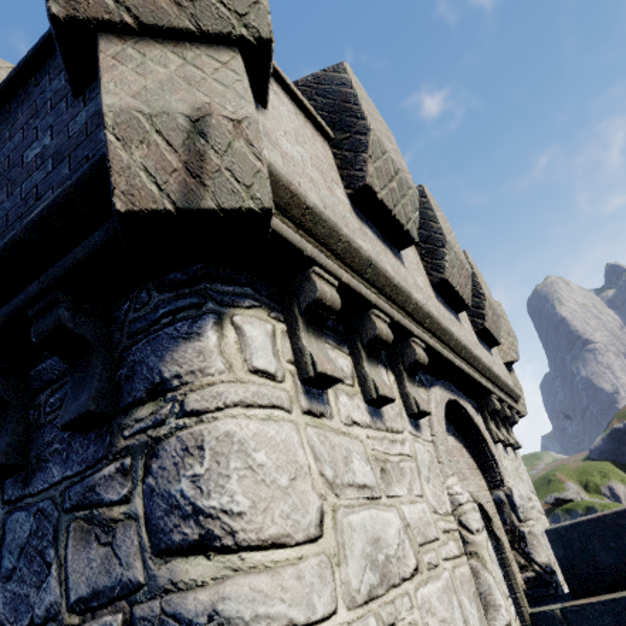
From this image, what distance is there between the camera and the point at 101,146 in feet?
10.3

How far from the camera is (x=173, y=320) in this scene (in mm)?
3053

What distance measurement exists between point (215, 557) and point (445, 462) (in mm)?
3385

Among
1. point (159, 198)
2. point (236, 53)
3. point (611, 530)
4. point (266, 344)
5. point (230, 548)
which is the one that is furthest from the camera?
point (611, 530)

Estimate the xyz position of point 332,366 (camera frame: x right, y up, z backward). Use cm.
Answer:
(16, -42, -339)

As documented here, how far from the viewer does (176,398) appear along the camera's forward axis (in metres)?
2.79

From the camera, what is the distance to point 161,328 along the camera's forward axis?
3.06m

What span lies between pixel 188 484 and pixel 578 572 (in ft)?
20.0

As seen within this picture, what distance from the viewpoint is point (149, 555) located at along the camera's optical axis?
98.6 inches

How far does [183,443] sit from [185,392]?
1.02 feet

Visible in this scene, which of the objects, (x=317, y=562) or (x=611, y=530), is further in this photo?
(x=611, y=530)

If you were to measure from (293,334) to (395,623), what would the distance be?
2.12 meters

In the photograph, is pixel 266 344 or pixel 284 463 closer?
pixel 284 463

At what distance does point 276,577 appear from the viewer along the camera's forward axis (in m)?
2.27

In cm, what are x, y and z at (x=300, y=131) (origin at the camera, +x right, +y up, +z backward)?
(-9, 168, -451)

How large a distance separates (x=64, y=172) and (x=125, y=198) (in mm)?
884

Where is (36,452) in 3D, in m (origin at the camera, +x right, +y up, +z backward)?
(-1.99, -1.03, -3.44)

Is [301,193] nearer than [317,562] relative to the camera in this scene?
No

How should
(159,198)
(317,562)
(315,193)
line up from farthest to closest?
(315,193), (159,198), (317,562)

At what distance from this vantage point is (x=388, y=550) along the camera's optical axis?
10.3 ft

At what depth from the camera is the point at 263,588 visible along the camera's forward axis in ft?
7.24

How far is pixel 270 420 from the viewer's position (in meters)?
2.79

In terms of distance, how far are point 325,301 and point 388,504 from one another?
170 cm
